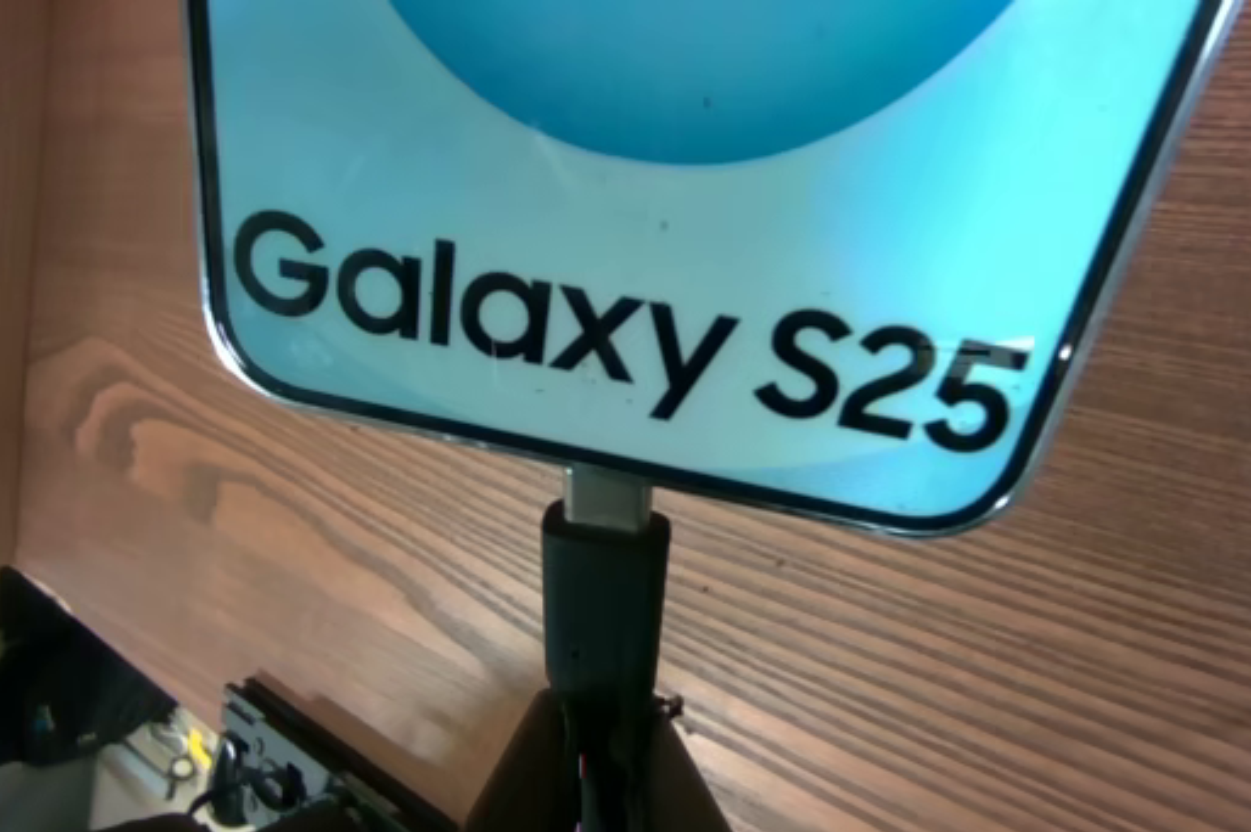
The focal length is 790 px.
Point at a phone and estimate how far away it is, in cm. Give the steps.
Position in the image: (694, 244)
Opposite edges: (205, 267), (1120, 267)
Apparent size = 1120 - 205 = 915 px
Real size ≈ 6.7 cm
Depth = focal length * real size / apparent size = 790 * 6.7 / 915 = 5.8 cm
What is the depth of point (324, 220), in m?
0.061
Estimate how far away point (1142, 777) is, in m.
0.239
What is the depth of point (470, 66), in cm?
5.5
